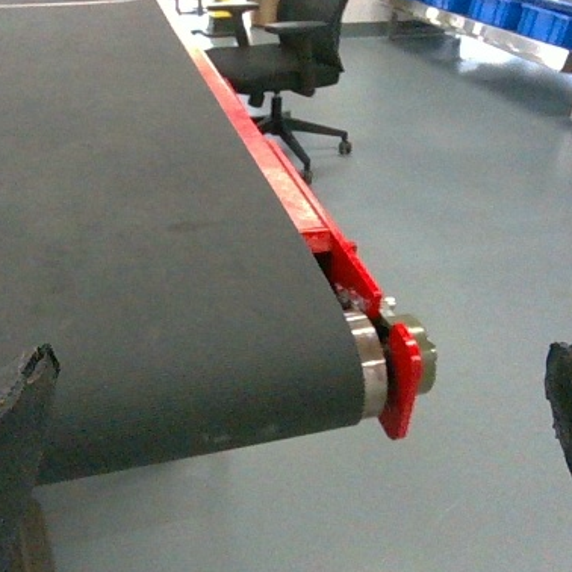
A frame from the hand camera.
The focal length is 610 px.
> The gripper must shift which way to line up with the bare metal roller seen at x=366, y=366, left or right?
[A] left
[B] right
[B] right
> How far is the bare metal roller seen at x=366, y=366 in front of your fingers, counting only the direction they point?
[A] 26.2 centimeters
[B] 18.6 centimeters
[A] 26.2 centimeters
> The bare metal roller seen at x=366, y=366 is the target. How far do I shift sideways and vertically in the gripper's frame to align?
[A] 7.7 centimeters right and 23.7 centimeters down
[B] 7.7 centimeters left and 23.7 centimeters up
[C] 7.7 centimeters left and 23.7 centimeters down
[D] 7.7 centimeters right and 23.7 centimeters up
[A] 7.7 centimeters right and 23.7 centimeters down
